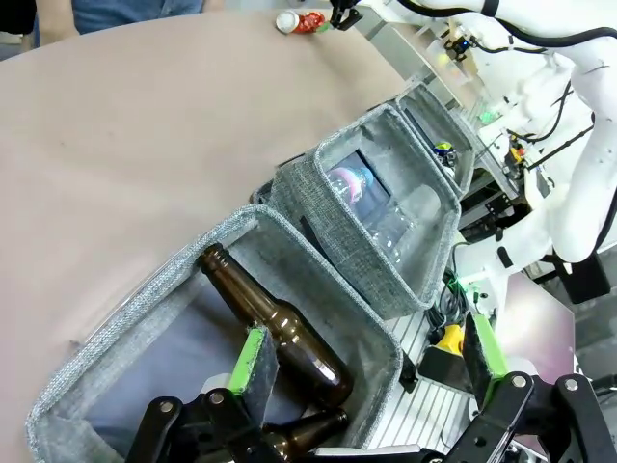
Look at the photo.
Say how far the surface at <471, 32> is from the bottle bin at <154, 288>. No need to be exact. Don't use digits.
one hundred eighty-seven centimetres
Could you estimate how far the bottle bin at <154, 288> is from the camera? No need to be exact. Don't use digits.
twenty-three centimetres
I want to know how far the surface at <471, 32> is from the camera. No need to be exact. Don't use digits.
one hundred forty-three centimetres
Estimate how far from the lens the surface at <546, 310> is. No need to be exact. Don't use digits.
ninety-four centimetres
